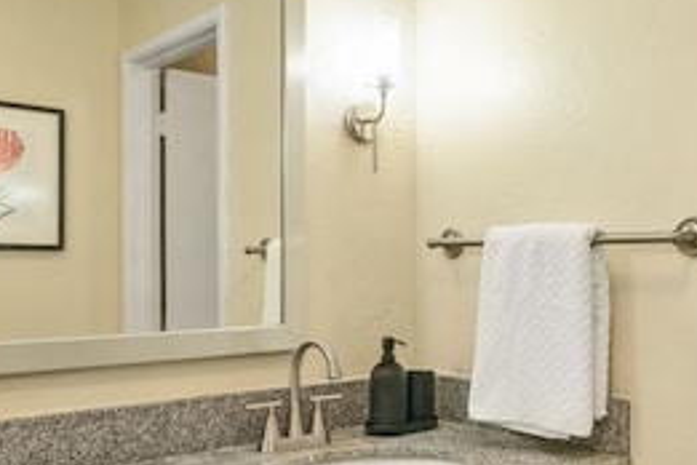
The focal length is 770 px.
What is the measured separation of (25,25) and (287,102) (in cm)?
49

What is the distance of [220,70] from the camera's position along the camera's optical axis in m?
1.64

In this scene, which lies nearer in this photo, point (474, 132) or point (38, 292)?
point (38, 292)

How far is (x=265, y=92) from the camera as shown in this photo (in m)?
1.70

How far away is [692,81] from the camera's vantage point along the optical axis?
129 centimetres

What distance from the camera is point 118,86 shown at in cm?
153

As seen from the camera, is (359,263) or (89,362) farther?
(359,263)

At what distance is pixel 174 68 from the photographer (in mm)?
1595

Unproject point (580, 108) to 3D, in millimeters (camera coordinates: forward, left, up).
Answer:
(1490, -464, 246)

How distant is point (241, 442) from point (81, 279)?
431mm

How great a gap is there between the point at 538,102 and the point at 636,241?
39 cm

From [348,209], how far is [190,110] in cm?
39

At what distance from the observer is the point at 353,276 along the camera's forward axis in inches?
69.6

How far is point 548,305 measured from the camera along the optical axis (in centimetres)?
140

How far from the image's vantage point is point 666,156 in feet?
4.37

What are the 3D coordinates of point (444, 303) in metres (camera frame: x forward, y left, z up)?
(1.79, -0.23, -0.17)

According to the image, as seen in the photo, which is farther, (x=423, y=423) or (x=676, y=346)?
(x=423, y=423)

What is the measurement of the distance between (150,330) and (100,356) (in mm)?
104

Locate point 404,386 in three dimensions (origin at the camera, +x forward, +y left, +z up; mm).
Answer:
(1625, -125, -327)

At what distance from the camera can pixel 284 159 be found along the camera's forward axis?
170 centimetres

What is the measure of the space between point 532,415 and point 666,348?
28 cm
